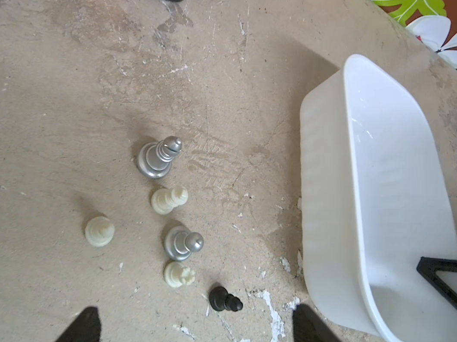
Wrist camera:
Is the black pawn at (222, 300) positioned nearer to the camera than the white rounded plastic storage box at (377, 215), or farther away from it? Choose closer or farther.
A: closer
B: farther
A
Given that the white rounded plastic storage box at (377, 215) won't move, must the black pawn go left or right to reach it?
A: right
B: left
A
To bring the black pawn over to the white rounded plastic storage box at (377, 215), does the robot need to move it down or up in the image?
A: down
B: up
B
